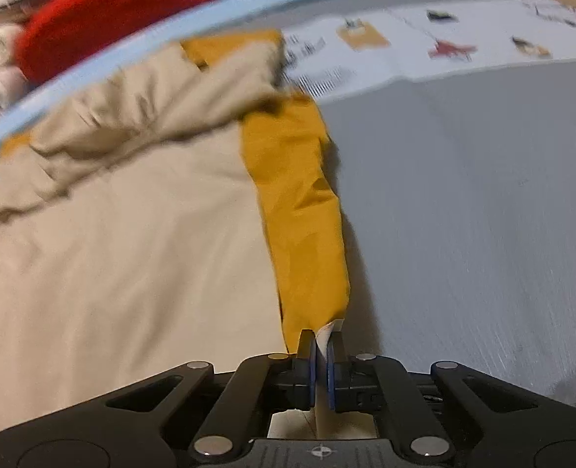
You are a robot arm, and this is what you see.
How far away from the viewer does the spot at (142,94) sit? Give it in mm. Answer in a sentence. The distance from the camera to the spot at (142,94) is 453 mm.
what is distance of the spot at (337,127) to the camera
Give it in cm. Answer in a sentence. In this image, the depth of the spot at (337,127) is roughly 35.8 cm.
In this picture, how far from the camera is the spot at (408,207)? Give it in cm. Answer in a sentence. Seen from the camera, the spot at (408,207) lies at a depth of 27.1 cm.
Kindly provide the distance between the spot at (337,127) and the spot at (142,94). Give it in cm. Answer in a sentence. Measured in 3D, the distance from the spot at (337,127) to the spot at (142,94) is 28.1 cm.
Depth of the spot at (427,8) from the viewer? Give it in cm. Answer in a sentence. The spot at (427,8) sits 57.6 cm from the camera.
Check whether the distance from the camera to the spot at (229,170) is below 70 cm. yes
